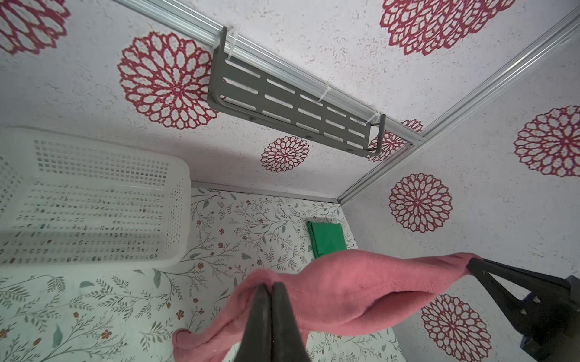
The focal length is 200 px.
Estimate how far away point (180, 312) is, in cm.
45.0
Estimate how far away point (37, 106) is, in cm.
39.6
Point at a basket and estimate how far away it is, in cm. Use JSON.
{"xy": [94, 194], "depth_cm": 48.9}
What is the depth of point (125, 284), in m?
0.43
